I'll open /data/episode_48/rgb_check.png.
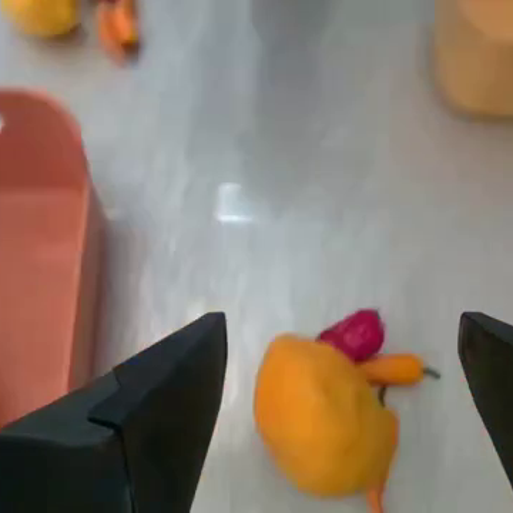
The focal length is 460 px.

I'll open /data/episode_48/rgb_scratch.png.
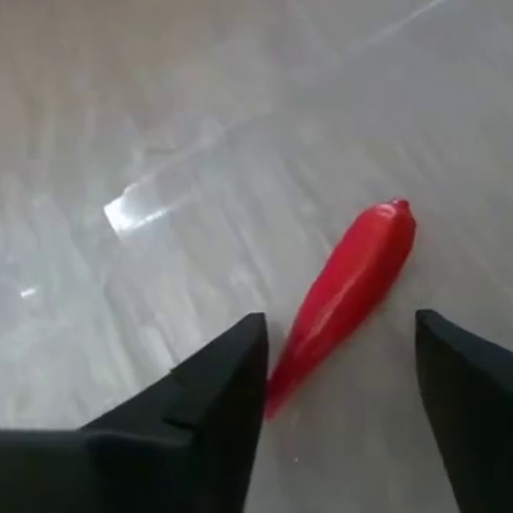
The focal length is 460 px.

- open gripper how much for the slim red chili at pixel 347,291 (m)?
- Around 0.013 metres, I'd say.
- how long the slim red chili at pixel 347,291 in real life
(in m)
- Probably 0.054 metres.
